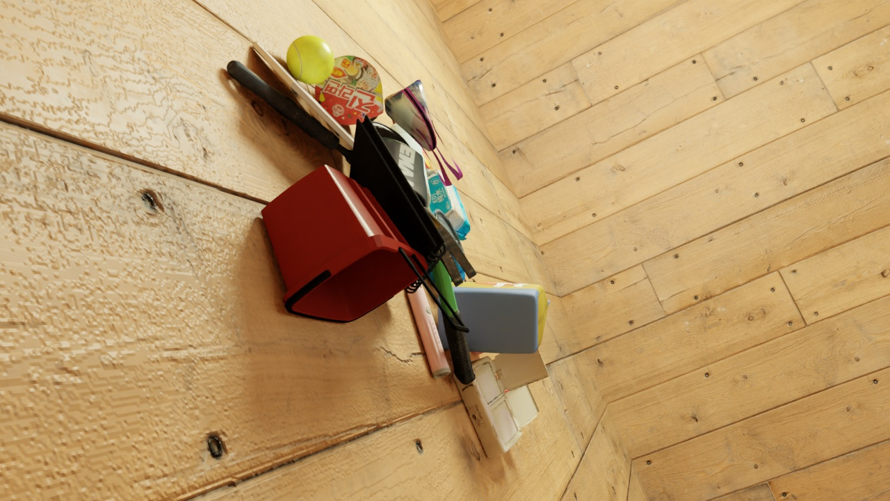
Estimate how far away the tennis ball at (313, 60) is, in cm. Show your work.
Edges: (310, 35), (310, 85)
True size across the line of sight: about 6.9 cm
Size in the image = 85 - 35 = 50 px
Focal length: about 640 px
Depth = focal length * true size / size in the image = 640 * 6.9 / 50 = 88.3 cm
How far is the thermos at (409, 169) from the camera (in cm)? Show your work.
Edges: (393, 124), (429, 206)
True size across the line of sight: about 15.8 cm
Size in the image = sqrt((429 - 393)^2 + (206 - 124)^2) = 90 px
Depth = focal length * true size / size in the image = 640 * 15.8 / 90 = 112.4 cm
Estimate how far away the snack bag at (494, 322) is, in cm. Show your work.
Edges: (457, 308), (547, 308)
True size across the line of sight: about 14.8 cm
Size in the image = 547 - 457 = 90 px
Depth = focal length * true size / size in the image = 640 * 14.8 / 90 = 105.2 cm
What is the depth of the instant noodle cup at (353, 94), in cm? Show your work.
Edges: (349, 55), (349, 125)
True size across the line of sight: about 10.9 cm
Size in the image = 125 - 55 = 70 px
Depth = focal length * true size / size in the image = 640 * 10.9 / 70 = 99.7 cm
